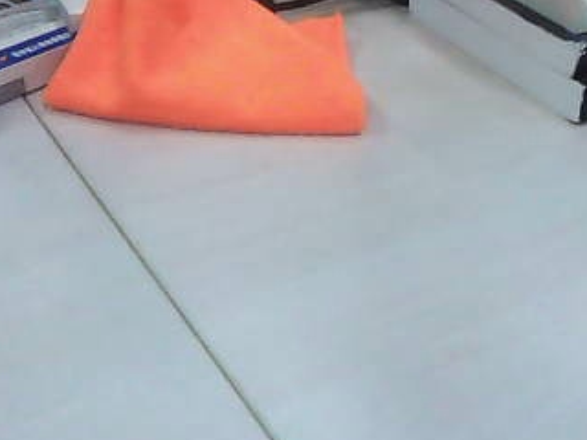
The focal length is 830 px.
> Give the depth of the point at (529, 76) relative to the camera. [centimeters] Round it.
61 cm
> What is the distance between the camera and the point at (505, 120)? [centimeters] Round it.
58 cm
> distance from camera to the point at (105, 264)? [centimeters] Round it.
43 cm
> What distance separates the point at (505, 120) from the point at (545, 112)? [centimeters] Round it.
4 cm
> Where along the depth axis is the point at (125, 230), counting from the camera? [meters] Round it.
0.45 m
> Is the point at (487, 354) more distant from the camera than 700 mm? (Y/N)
N
